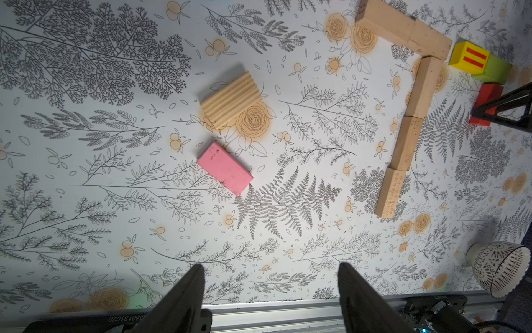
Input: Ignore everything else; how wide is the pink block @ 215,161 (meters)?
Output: 0.029 m or so.
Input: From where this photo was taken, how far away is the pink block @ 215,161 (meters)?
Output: It's 0.206 m away.
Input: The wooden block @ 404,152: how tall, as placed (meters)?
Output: It's 0.015 m tall.
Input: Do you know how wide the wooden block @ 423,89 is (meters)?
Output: Approximately 0.029 m.
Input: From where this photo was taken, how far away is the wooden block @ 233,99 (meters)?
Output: Estimated at 0.196 m.
